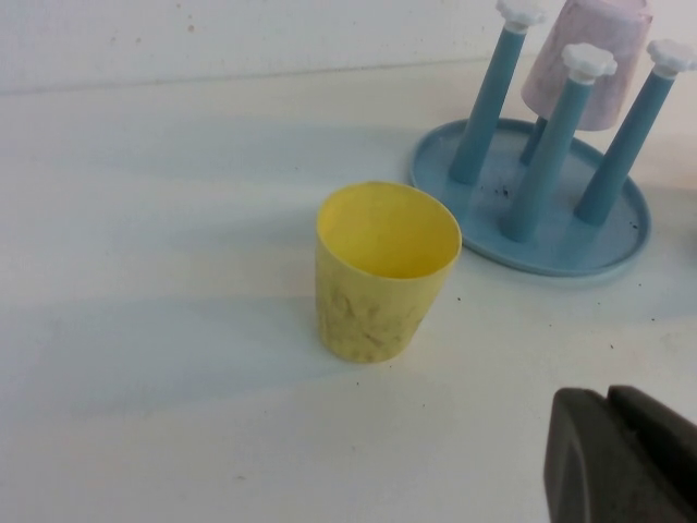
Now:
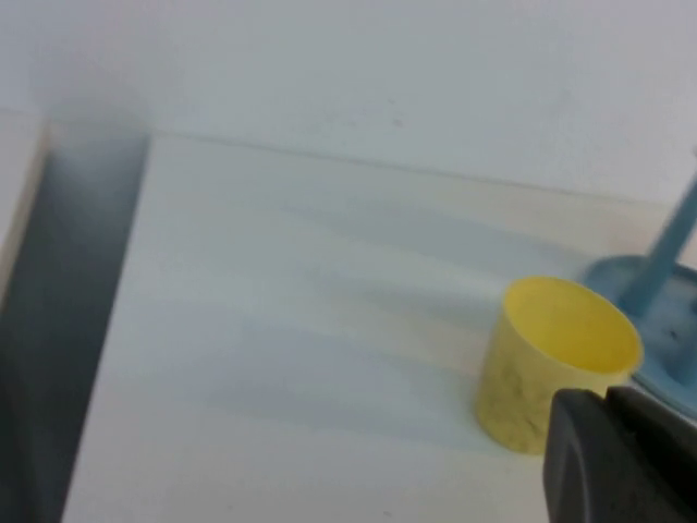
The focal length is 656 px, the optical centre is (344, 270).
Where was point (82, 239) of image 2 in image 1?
out of view
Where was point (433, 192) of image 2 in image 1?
[244, 96]
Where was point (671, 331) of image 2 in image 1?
[503, 190]
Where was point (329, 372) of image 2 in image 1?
[157, 336]
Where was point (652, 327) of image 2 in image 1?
[485, 193]
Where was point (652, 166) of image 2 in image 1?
[463, 18]
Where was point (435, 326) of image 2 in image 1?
[267, 252]
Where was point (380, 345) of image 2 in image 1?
[210, 290]
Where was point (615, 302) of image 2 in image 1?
[446, 175]
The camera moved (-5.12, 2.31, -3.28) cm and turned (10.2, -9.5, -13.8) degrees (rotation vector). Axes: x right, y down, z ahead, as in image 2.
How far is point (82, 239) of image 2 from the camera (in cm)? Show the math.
In image 1: out of view, so can't triangulate
Depth by eye ≈ 70.3 cm
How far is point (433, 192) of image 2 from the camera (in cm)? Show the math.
In image 1: (244, 96)
Lens distortion: small
Corrected for the turn = (244, 96) rotated by (-10.2, 9.5, 13.8) degrees = (383, 211)
Parallax in x = 383 - 433 = -50 px
Pixels from centre = 383 - 344 = 39 px
Depth = (focal length * move right - pixels from centre * move ahead) / parallax = (656 * (-5.12) - 39 * (-3.28)) / (-50) = (-3358.72 - (-127.92)) / (-50) = -3230.8 / (-50) = 64.6 cm
